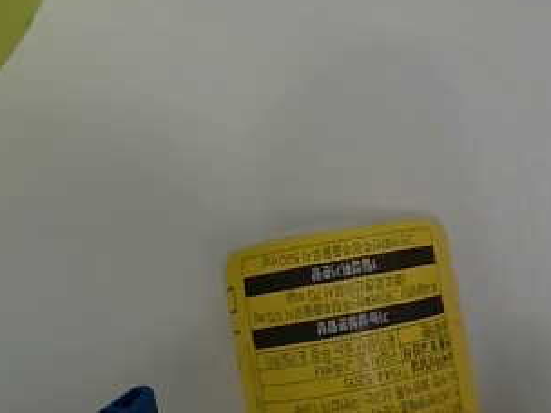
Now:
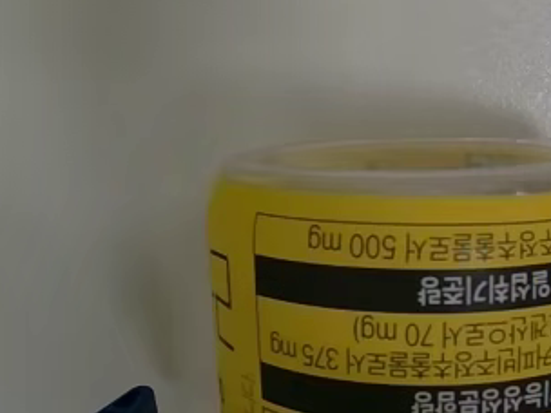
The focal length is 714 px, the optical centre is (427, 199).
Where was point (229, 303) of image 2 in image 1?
[236, 310]
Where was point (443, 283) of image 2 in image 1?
[321, 269]
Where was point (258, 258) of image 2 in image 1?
[244, 279]
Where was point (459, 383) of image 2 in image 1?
[336, 315]
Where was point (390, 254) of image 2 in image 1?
[297, 261]
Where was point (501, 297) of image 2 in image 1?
[348, 273]
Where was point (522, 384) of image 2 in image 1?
[367, 313]
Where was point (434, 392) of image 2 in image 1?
[325, 321]
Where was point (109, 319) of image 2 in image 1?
[183, 380]
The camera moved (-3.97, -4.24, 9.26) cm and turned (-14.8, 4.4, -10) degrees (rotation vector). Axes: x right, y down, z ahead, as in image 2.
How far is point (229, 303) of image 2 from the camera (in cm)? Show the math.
In image 1: (236, 310)
Lens distortion: small
Without the rotation = (236, 310) rotated by (14.8, -4.4, 10) degrees = (175, 85)
Disparity in y = 85 − 303 = -218 px
Pixels from centre = 85 − 199 = -114 px
Depth = (focal length × move down − pixels from centre × move ahead) ÷ disparity = (714 × (-4.24) − (-114) × 9.26) ÷ (-218) = (-3027.36 − (-1055.64)) ÷ (-218) = -1971.72 ÷ (-218) = 9.0 cm
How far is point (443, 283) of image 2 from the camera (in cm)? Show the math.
In image 1: (321, 269)
Lens distortion: small
Without the rotation = (321, 269) rotated by (14.8, -4.4, 10) degrees = (268, 59)
Disparity in y = 59 − 283 = -224 px
Pixels from centre = 59 − 199 = -140 px
Depth = (focal length × move down − pixels from centre × move ahead) ÷ disparity = (714 × (-4.24) − (-140) × 9.26) ÷ (-224) = (-3027.36 − (-1296.4)) ÷ (-224) = -1730.96 ÷ (-224) = 7.7 cm
